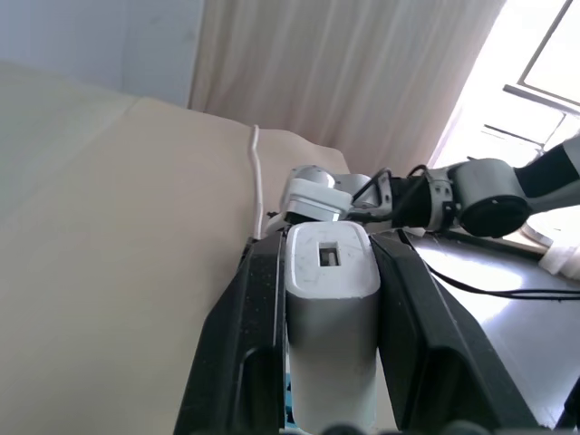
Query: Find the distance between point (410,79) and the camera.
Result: 51.4 inches
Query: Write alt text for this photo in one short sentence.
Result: A wrist camera view of a gripper's dark fingers around a pale object, with a robot arm and a curtain behind.
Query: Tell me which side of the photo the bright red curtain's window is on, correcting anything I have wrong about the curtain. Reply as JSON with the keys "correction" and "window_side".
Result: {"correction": "The curtain is pale beige or off-white, not bright red.", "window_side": "right"}
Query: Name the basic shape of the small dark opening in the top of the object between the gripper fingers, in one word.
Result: rectangular
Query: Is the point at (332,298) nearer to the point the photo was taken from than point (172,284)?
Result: yes
